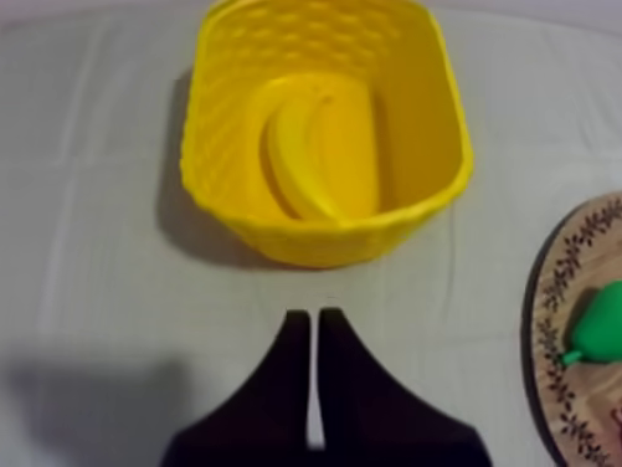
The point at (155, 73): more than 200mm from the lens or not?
Yes.
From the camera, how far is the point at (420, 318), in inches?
Around 15.2in.
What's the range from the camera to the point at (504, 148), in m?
Around 0.460m.
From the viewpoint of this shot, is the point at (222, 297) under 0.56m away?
Yes.
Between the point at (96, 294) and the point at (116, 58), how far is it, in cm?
Around 27.8cm.
